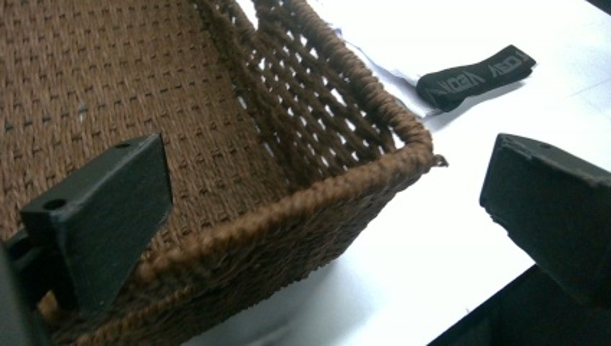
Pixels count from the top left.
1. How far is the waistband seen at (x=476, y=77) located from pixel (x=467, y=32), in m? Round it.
About 0.13m
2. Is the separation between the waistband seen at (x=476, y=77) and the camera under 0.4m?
Yes
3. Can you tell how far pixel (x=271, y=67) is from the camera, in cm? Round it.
About 20cm
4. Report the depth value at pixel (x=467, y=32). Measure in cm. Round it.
About 40cm
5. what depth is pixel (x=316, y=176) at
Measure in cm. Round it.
About 19cm
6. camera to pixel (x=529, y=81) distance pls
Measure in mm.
About 362mm
